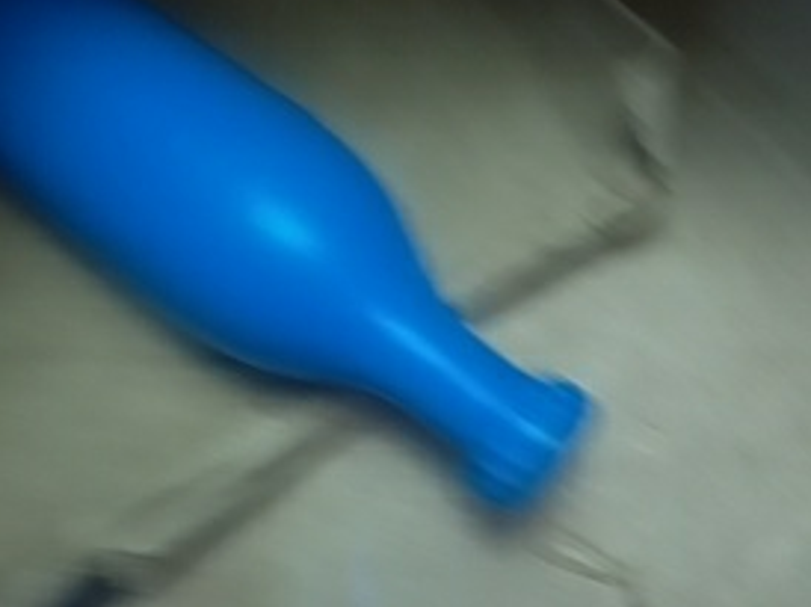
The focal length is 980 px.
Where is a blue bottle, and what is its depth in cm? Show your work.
Position in the image: (131, 134)
Edges: (175, 324), (328, 132)
Apparent span = √((328 - 175)² + (324 - 132)²) = 246 px
True span ≈ 3.3 cm
Depth = focal length · true span / apparent span = 980 · 3.3 / 246 = 13.1 cm
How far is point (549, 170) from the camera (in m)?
0.14
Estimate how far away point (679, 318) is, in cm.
14.1
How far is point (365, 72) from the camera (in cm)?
15.5
